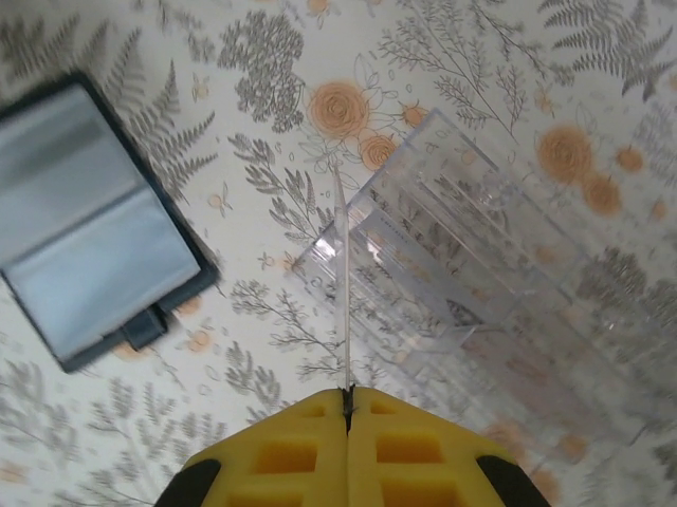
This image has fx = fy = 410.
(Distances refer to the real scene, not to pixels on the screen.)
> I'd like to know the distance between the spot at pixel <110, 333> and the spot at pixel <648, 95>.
425 mm
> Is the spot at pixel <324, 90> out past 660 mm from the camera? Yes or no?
no
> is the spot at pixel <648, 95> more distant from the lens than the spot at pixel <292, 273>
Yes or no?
yes
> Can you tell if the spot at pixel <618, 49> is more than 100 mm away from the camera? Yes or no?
yes
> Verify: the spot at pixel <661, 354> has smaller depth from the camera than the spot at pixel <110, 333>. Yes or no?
no
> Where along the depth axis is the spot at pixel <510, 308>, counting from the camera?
292 mm
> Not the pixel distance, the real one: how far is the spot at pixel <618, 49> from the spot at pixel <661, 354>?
239 mm
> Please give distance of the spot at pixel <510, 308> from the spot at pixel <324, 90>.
201 mm
